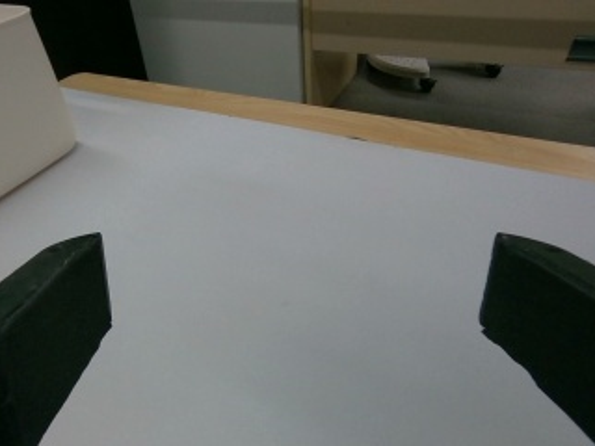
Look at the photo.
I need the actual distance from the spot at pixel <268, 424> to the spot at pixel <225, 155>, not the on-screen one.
27.9cm.
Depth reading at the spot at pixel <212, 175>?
39.5cm.
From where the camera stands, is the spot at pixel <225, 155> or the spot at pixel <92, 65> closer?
The spot at pixel <225, 155>.
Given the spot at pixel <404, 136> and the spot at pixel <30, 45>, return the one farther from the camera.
The spot at pixel <404, 136>.
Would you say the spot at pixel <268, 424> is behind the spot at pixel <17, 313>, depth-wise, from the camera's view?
Yep.
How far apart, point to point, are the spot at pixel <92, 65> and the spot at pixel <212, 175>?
123.5cm.
